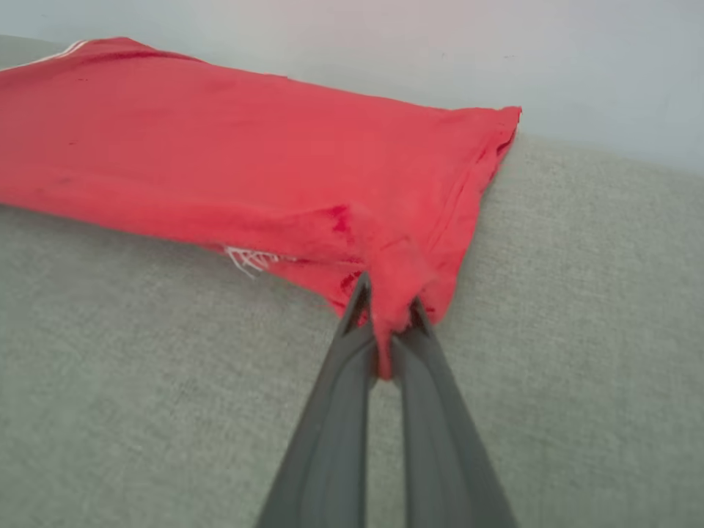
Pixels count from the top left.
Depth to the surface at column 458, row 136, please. About 242 mm.
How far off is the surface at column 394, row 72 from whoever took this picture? I'd say 430 mm.
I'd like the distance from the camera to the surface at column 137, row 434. Estimated at 142 mm.
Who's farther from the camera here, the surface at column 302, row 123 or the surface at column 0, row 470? The surface at column 302, row 123 is further.
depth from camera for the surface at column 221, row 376 The camera is 153 mm from the surface at column 221, row 376.
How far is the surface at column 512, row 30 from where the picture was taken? The camera is 350 mm from the surface at column 512, row 30.
